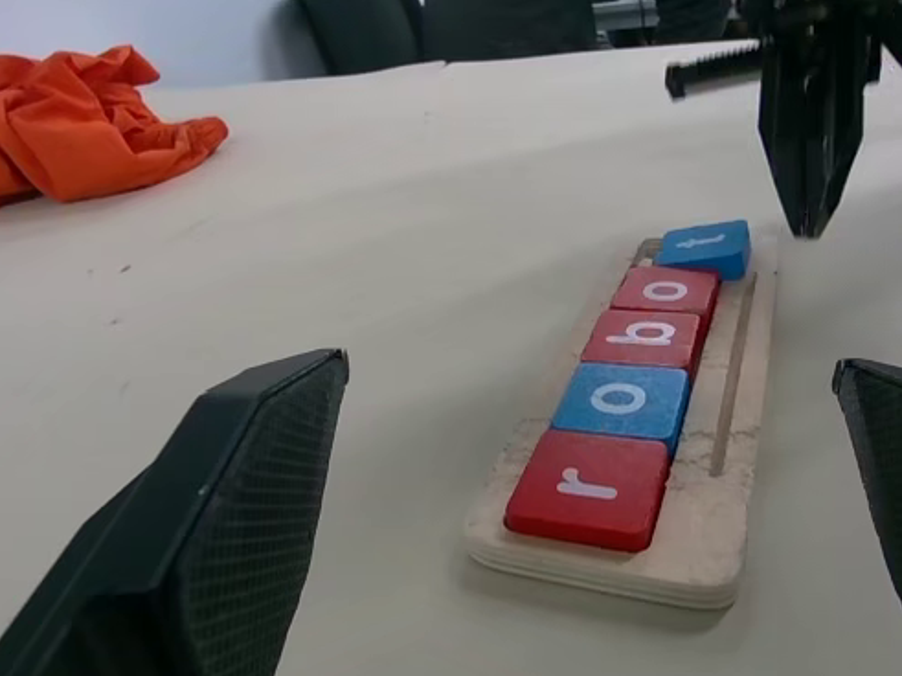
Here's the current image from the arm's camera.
> Which half of the photo could be discarded by mistake without losing the block at (588, 487), right or left?
left
> To slide the block at (588, 487) away from the centre of the photo, which side of it should you push on, left or right?
left
